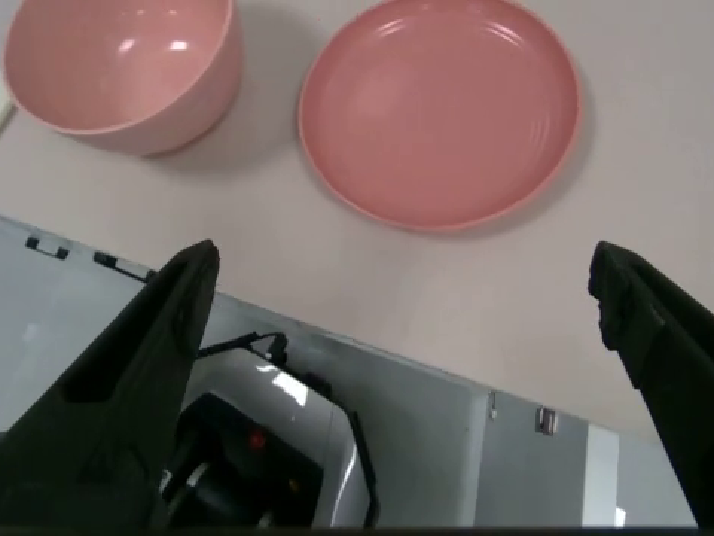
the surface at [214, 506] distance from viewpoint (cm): 87
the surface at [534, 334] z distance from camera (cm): 26
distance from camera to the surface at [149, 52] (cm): 35
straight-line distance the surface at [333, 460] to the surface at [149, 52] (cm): 68
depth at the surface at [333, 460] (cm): 82
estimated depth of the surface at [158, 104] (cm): 35
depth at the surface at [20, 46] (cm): 31
